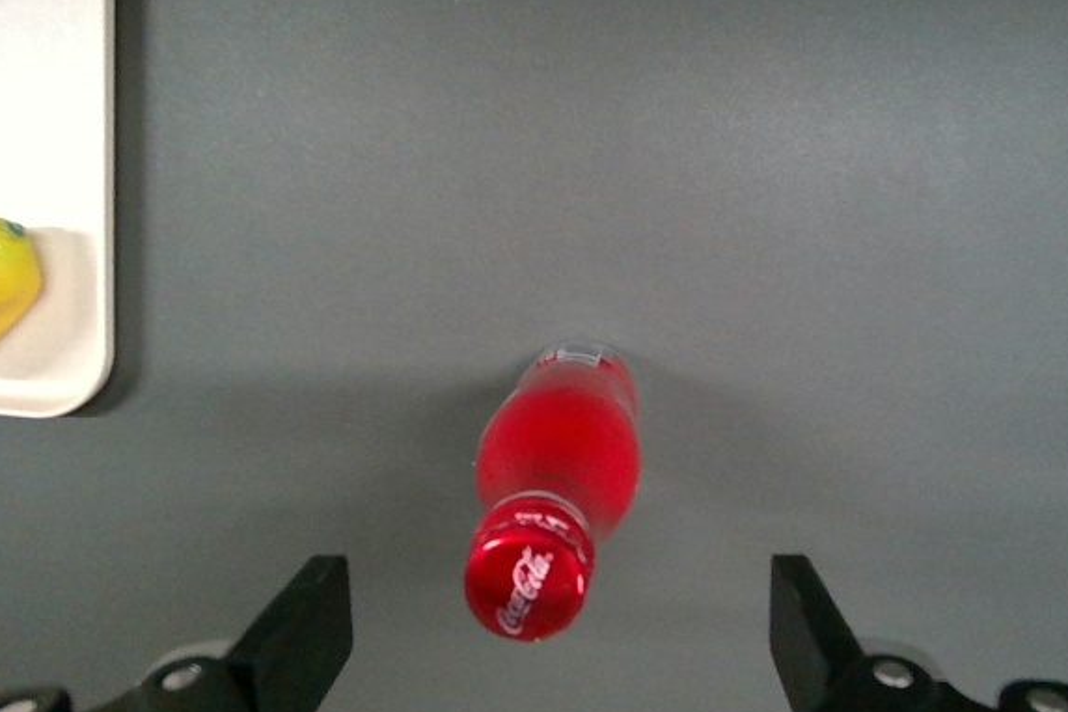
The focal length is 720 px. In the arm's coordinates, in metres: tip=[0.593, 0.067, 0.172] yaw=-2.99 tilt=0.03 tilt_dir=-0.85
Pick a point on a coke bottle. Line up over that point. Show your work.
Coke bottle: at (554, 491)
Going straight down, the gripper lands at: (552, 568)
Offset right in the picture ≈ 0.000 m
Offset up in the picture ≈ 0.010 m
Picture right, in the arm's axes = (cos(yaw), sin(yaw)) = (cos(-2.99), sin(-2.99)) = (-0.989, -0.151)
Picture up, in the arm's axes = (-sin(yaw), cos(yaw)) = (0.151, -0.989)
Move = offset right · picture right + offset up · picture up = 0.000 · (-0.989, -0.151) + 0.010 · (0.151, -0.989) = (0.002, -0.010) m
Target = tip + move = (0.593, 0.067) + (0.002, -0.010) = (0.595, 0.057) m
Distance to move = √(0.002² + (-0.010)²) = 0.010 m
Lined up before the move (within 0.02 m)? 0.010 < 0.02, so yes
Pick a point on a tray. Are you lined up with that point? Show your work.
Tray: at (58, 153)
Going straight down, the gripper lands at: (552, 568)
Offset right in the picture ≈ -0.237 m
Offset up in the picture ≈ 0.116 m
Picture right, in the arm's axes = (cos(yaw), sin(yaw)) = (cos(-2.99), sin(-2.99)) = (-0.989, -0.151)
Picture up, in the arm's axes = (-sin(yaw), cos(yaw)) = (0.151, -0.989)
Move = offset right · picture right + offset up · picture up = -0.237 · (-0.989, -0.151) + 0.116 · (0.151, -0.989) = (0.252, -0.079) m
Target = tip + move = (0.593, 0.067) + (0.252, -0.079) = (0.845, -0.012) m
Distance to move = √(0.252² + (-0.079)²) = 0.264 m
Lined up (within 0.02 m)? 0.264 ≥ 0.02, so no
